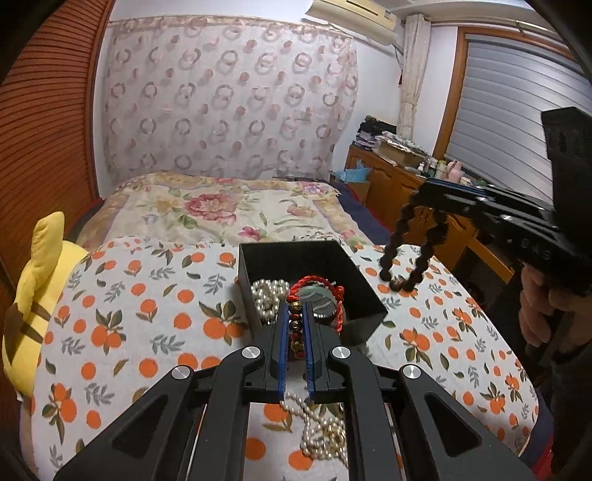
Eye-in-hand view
How far away does the orange-print blanket at x=148, y=296 sit from the point where this was shot?
A: 0.23 m
B: 0.11 m

A

Judging from the image, how far is the orange-print blanket at x=148, y=296 from the floral bedspread at x=222, y=207?
A: 1.45 m
B: 0.85 m

B

what is the distance from camera to the floral bedspread at x=222, y=207 minus the distance to the open black box at x=355, y=285
A: 2.83 m
B: 1.47 m
C: 5.44 m
D: 0.77 m

D

how far is the wooden dresser at x=396, y=181 from the open black box at x=355, y=285 in real life
A: 7.06 m
B: 14.58 m
C: 3.42 m
D: 1.66 m

D

how far between the point at x=413, y=369 and the point at x=360, y=246
A: 0.54 m
B: 1.22 m
C: 0.81 m
D: 0.36 m

D

